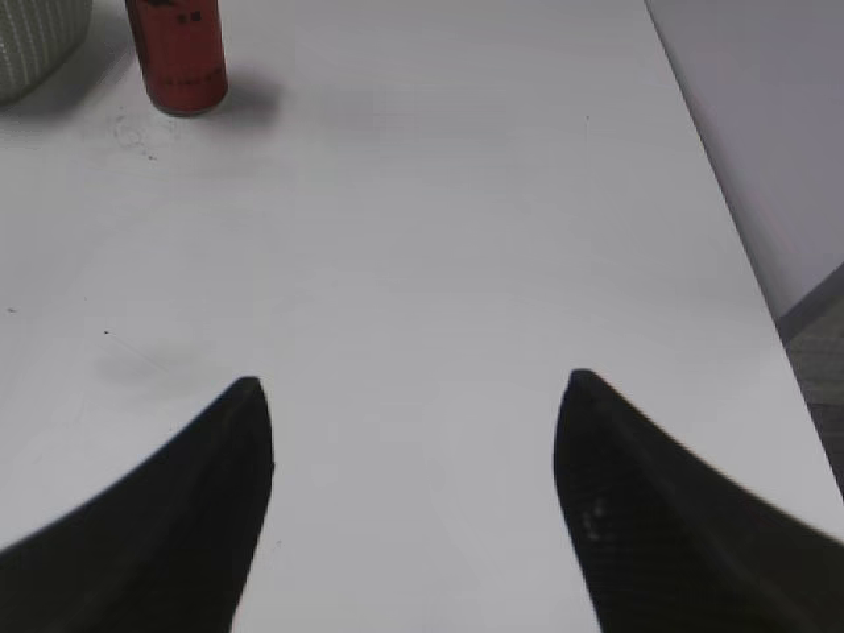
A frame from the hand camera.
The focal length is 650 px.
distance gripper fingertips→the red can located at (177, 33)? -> 35.5 centimetres
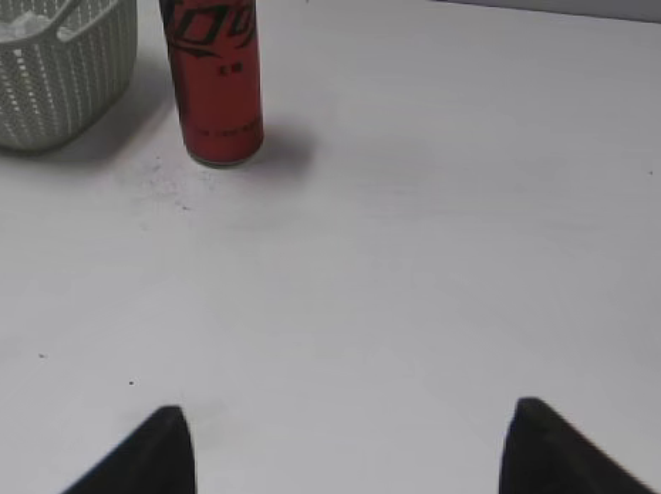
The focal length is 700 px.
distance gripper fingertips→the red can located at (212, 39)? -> 33.2 centimetres
